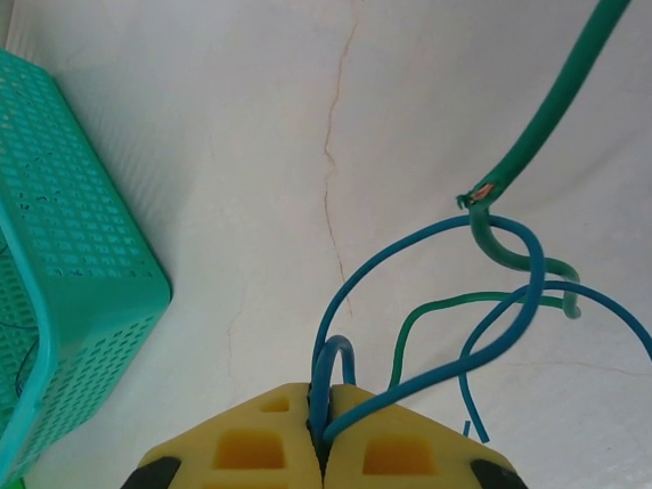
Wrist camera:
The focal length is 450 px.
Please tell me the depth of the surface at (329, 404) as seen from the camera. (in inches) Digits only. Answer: 3
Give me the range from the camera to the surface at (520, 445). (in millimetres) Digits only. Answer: 184
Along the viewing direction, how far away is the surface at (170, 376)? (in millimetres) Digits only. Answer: 343
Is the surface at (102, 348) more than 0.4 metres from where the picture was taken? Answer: no
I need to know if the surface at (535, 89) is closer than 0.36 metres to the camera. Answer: yes
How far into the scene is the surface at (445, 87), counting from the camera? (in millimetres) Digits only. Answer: 190
